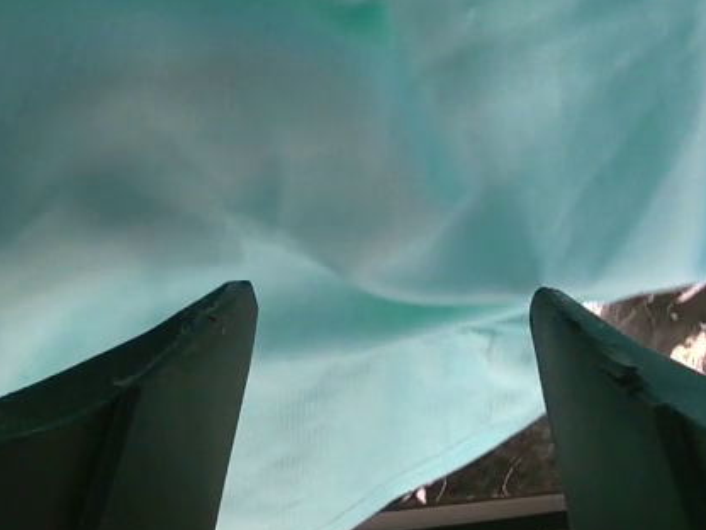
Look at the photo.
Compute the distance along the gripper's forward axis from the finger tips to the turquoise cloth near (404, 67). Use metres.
0.03
